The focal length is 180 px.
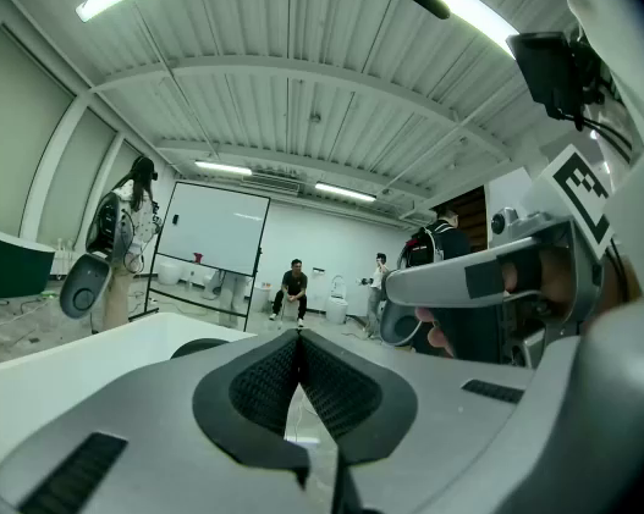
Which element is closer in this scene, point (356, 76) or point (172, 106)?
point (356, 76)

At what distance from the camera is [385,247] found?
17.515ft

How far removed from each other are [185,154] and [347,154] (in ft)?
12.054

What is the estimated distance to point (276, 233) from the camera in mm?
4760

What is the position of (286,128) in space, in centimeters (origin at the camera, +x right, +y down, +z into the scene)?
(-53.4, -208.3, 254.7)

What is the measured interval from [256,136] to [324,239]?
10.079 ft

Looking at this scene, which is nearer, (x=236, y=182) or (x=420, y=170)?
(x=420, y=170)

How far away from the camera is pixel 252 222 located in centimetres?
211.3

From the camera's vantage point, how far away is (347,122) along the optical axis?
2.350 m

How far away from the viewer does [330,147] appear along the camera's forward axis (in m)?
2.971

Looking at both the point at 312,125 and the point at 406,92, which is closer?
the point at 406,92

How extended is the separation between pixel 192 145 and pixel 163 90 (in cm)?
133.8

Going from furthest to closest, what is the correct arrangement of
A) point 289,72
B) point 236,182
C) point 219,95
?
point 236,182 → point 219,95 → point 289,72

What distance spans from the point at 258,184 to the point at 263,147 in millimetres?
1172

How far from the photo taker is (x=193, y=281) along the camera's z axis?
4.039 metres

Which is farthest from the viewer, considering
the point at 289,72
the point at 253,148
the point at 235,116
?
the point at 253,148

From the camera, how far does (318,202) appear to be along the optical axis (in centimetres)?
466.6

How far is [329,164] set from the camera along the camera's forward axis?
3.407 m

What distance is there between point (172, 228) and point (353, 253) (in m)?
4.299

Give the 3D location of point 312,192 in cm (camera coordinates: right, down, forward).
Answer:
(-23.8, -171.1, 468.0)

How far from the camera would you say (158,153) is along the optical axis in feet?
9.731

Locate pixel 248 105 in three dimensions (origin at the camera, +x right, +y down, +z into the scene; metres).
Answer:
(-1.014, -2.199, 2.034)

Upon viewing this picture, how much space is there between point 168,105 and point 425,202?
5.453m
